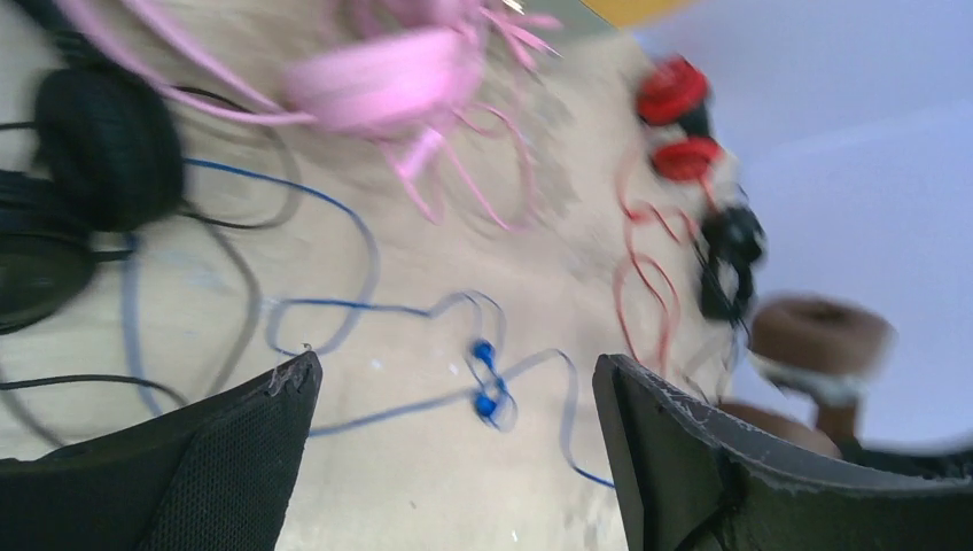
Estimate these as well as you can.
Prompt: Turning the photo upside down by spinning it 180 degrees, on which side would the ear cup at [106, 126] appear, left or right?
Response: Right.

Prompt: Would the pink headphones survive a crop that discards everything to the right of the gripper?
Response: Yes.

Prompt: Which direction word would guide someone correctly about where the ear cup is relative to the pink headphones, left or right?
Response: Left.

